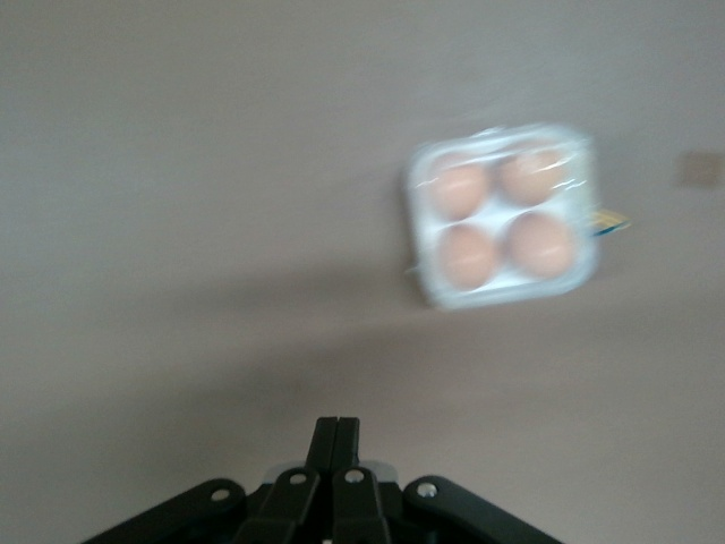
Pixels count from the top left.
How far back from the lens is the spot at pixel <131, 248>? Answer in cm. 32.5 cm
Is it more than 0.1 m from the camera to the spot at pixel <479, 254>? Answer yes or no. yes
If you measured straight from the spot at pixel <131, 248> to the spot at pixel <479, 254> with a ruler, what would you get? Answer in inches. 9.9 in
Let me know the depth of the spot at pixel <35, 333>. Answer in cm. 34.5 cm
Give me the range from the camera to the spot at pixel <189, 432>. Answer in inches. 13.9 in
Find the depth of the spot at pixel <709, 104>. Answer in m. 0.279 m
